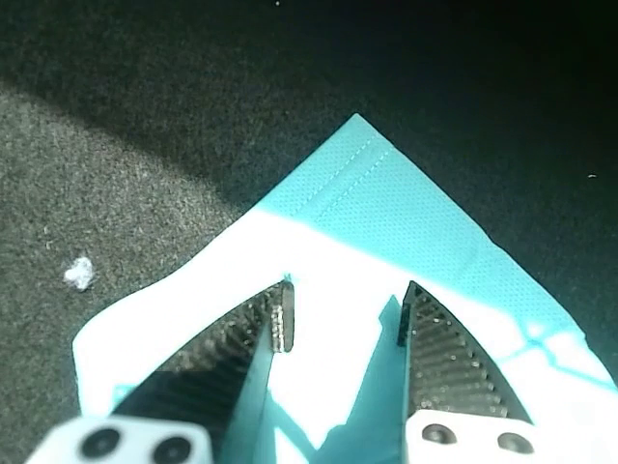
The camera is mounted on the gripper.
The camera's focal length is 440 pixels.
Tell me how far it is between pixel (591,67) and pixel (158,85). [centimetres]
15.4 cm
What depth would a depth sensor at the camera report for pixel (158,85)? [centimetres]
15.3 cm
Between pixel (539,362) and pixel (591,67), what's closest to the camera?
Pixel (539,362)
